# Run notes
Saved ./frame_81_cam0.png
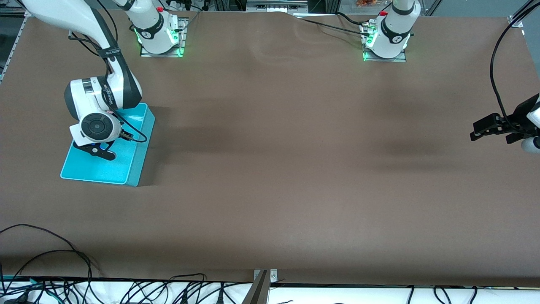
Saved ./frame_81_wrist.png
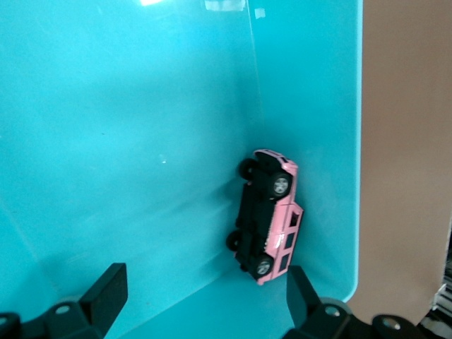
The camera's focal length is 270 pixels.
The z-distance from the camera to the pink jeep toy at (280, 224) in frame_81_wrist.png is 9.9 inches.
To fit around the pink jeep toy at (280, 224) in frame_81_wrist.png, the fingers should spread 2.4 inches.
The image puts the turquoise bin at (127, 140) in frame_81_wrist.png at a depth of 8.3 inches.
